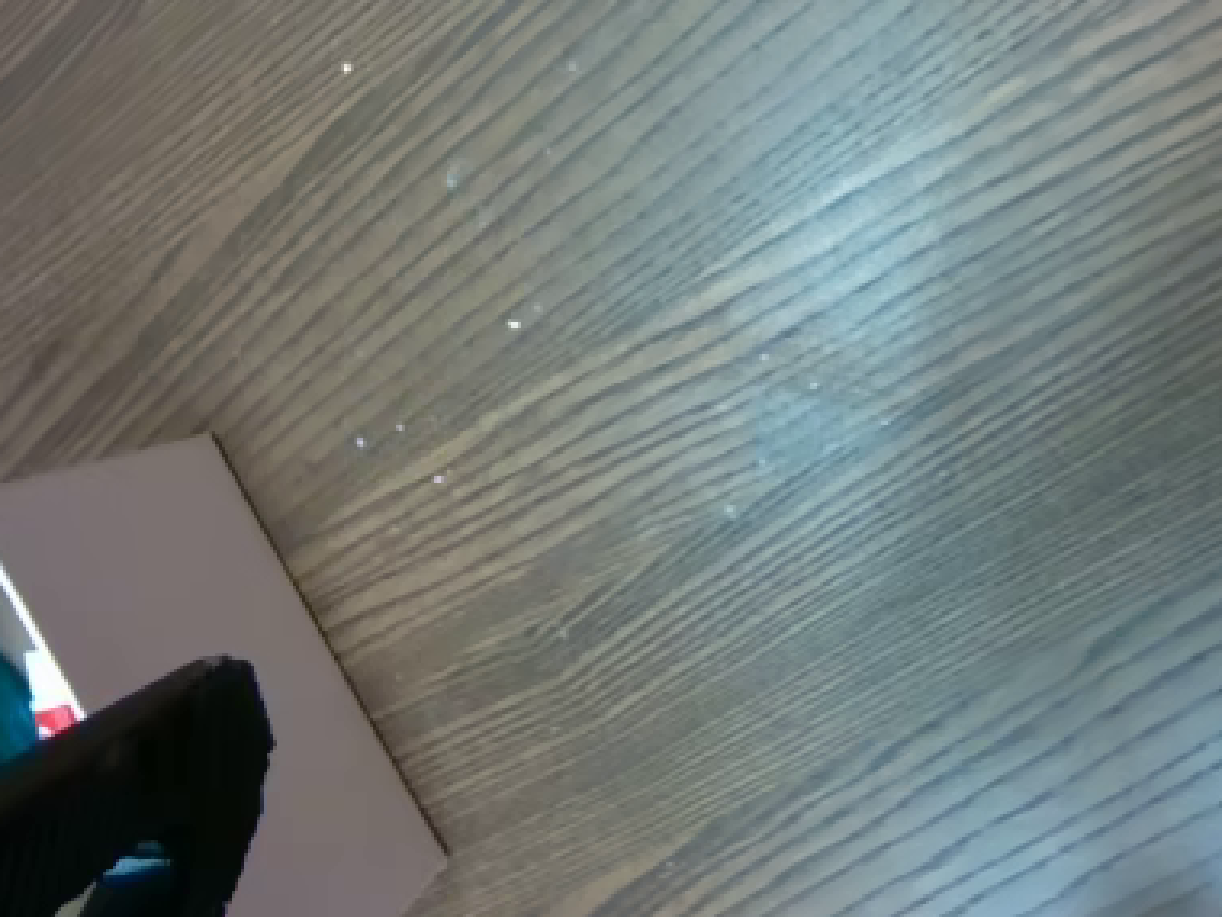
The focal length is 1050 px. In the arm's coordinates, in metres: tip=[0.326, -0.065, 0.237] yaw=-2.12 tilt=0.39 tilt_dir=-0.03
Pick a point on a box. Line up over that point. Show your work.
Box: at (101, 564)
Spot straight below the gripper: (906, 375)
Error right in the picture ≈ -0.243 m
Error up in the picture ≈ -0.057 m
Picture right, in the arm's axes = (cos(yaw), sin(yaw)) = (cos(-2.12), sin(-2.12)) = (-0.522, -0.853)
Picture up, in the arm's axes = (-sin(yaw), cos(yaw)) = (0.853, -0.522)
Move = error right · picture right + error up · picture up = -0.243 · (-0.522, -0.853) + (-0.057) · (0.853, -0.522) = (0.078, 0.237) m
Target = tip + move = (0.326, -0.065) + (0.078, 0.237) = (0.404, 0.172) m
Length of the move = √(0.078² + 0.237²) = 0.250 m
Lined up before moving (within 0.02 m)? 0.250 ≥ 0.02, so no
